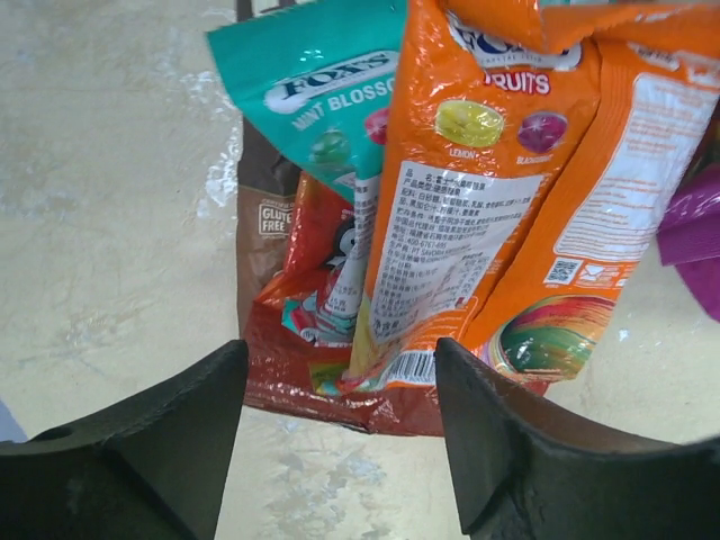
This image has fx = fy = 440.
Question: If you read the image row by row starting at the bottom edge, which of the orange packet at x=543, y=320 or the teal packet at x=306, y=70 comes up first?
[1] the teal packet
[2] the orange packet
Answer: 2

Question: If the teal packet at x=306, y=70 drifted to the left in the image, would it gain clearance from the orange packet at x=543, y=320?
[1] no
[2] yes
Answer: 2

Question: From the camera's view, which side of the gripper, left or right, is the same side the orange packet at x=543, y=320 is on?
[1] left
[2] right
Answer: 2

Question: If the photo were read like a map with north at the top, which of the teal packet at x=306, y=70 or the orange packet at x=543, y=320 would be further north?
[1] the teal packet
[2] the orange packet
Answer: 1

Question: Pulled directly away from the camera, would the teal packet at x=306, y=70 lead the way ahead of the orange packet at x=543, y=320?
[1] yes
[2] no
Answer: 2

